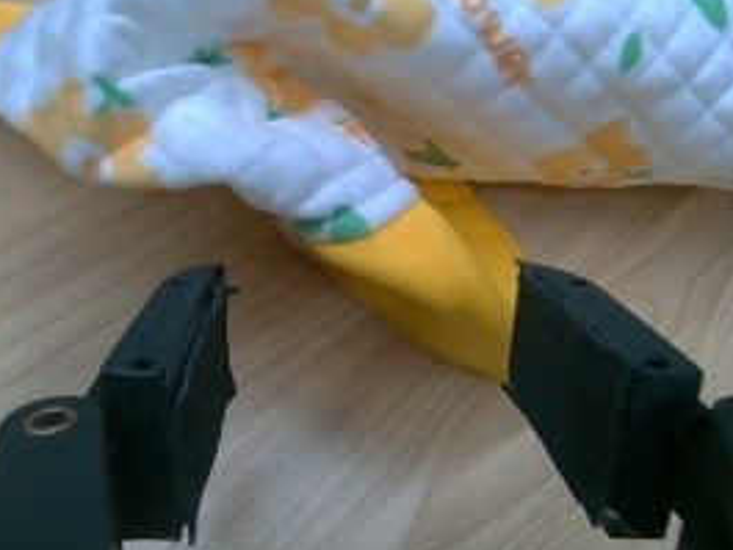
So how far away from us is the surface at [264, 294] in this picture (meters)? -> Approx. 0.164 meters
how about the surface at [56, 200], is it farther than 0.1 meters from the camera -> Yes
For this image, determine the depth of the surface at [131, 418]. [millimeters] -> Approx. 68 millimeters
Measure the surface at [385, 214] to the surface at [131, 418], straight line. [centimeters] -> Approx. 6.2 centimeters
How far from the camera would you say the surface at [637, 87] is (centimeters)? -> Approx. 13.9 centimeters
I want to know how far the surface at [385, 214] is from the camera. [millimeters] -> Approx. 113 millimeters
